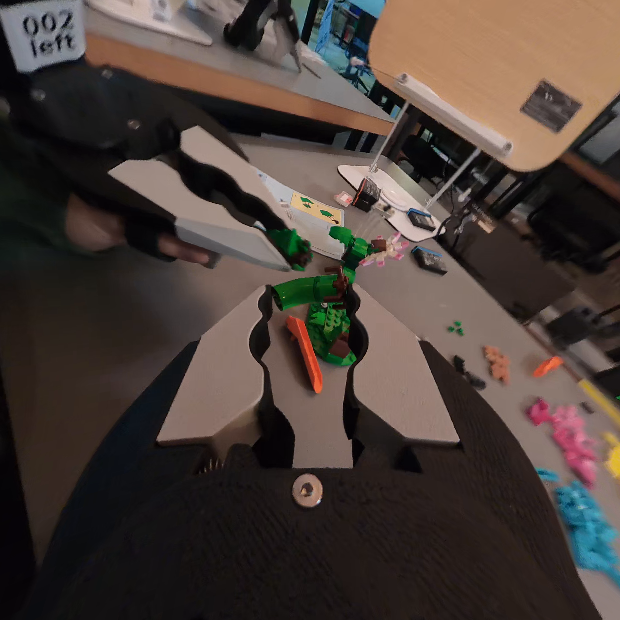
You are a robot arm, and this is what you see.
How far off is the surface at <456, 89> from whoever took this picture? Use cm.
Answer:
It's roughly 39.5 centimeters from the lens.
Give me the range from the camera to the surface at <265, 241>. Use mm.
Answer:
Somewhere near 145 millimeters.
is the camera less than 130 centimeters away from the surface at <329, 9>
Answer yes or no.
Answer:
no
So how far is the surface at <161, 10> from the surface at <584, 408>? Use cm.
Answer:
Best guess: 82.8 centimeters.
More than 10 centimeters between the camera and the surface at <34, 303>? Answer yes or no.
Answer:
yes
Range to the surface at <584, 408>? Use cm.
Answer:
The depth is 37.0 centimeters.
